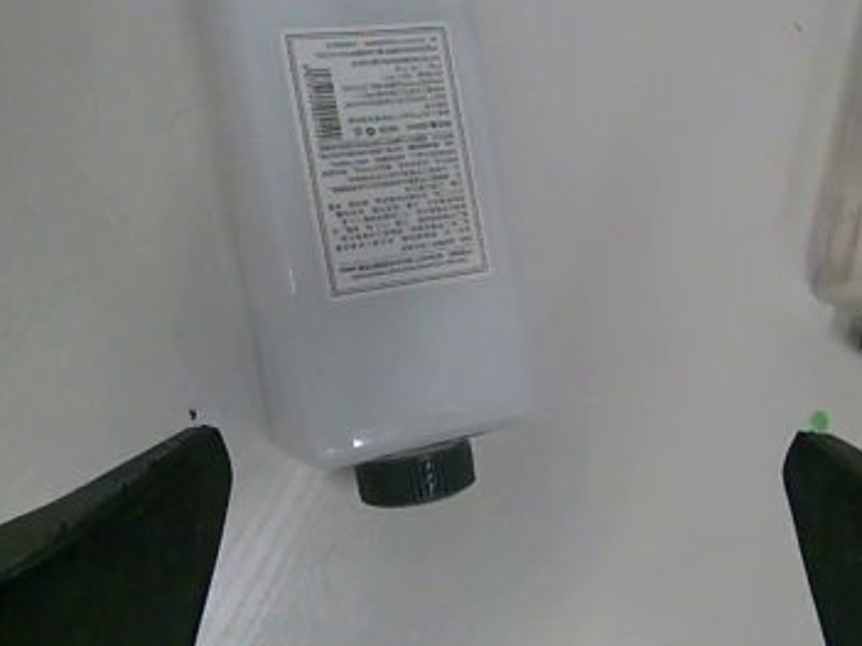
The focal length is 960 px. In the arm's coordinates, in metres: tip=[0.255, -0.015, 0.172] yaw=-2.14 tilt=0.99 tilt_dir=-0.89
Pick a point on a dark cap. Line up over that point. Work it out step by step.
Dark cap: pixel (433, 475)
Where the gripper would land: (323, 429)
Gap right in the picture ≈ 0.034 m
Gap up in the picture ≈ -0.015 m
Picture right, in the arm's axes = (cos(yaw), sin(yaw)) = (cos(-2.14), sin(-2.14)) = (-0.539, -0.842)
Picture up, in the arm's axes = (-sin(yaw), cos(yaw)) = (0.842, -0.539)
Move = gap right × picture right + gap up × picture up = 0.034 × (-0.539, -0.842) + (-0.015) × (0.842, -0.539) = (-0.031, -0.021) m
Target = tip + move = (0.255, -0.015) + (-0.031, -0.021) = (0.224, -0.036) m
Distance to move = √((-0.031)² + (-0.021)²) = 0.037 m
Lined up already (within 0.02 m)? 0.037 ≥ 0.02, so no
